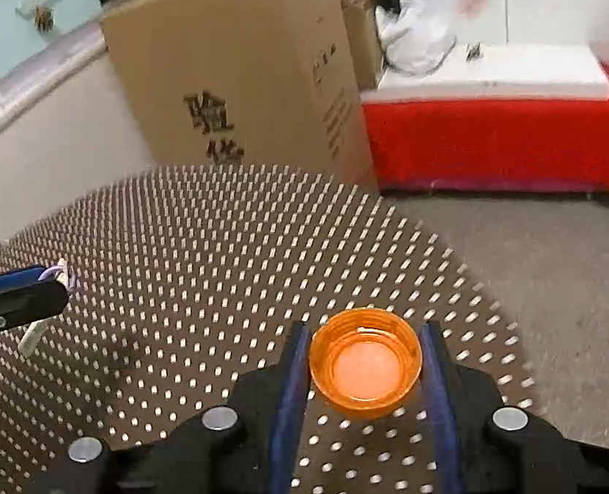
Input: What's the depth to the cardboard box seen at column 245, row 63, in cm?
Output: About 81.4 cm.
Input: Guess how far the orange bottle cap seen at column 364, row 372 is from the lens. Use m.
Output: About 0.121 m.
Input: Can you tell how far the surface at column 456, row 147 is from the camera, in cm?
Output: About 117.0 cm.
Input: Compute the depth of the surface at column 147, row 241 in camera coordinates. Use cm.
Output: About 36.6 cm.
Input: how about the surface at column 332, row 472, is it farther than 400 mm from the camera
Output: No.
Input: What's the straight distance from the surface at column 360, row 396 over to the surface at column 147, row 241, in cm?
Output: About 29.2 cm.
